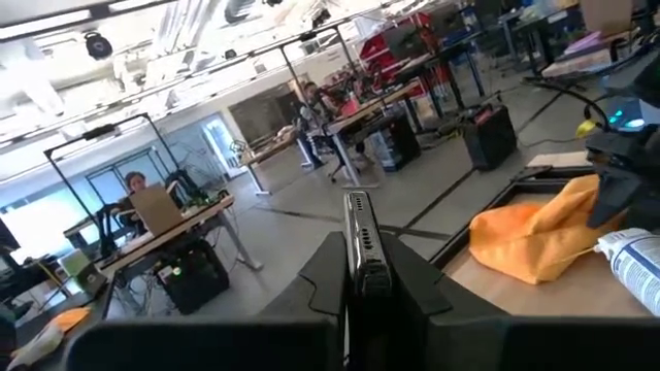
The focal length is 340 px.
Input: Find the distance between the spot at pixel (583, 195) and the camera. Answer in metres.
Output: Around 0.479 m.
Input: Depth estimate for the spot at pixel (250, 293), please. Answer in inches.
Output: Around 104.2 in.
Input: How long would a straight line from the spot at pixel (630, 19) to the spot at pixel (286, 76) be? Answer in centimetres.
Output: Around 398.2 cm.
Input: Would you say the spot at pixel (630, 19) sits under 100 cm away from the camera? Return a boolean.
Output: False
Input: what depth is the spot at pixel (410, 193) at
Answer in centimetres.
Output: Around 309.3 cm.
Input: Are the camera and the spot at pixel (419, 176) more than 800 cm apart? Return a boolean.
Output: False
